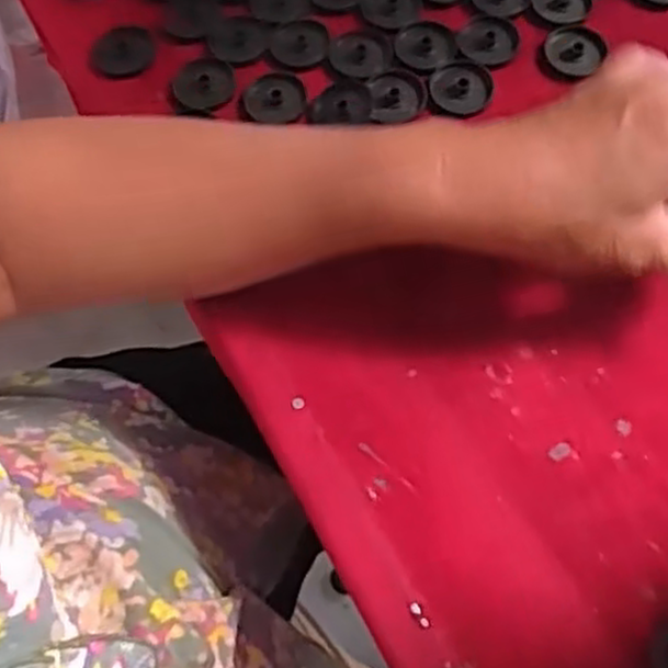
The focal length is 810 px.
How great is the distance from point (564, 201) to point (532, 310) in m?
0.094

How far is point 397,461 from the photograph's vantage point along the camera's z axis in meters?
0.355

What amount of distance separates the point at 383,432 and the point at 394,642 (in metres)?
0.080

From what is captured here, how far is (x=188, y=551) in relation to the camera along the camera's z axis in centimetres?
42.6

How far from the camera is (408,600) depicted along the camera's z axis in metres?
0.339

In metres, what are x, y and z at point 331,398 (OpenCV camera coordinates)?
(0.000, 0.026, 0.365)

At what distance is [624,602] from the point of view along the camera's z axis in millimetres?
329

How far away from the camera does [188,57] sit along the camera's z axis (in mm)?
428

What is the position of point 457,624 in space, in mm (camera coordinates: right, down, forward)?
(49, 108, 333)

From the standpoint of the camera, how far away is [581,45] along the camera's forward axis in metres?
0.409

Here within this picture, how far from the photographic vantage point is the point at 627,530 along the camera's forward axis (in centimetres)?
33.9

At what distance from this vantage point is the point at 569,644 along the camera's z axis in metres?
0.326

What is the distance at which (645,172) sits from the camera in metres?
0.277

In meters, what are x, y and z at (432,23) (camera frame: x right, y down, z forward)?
(0.055, -0.171, 0.423)
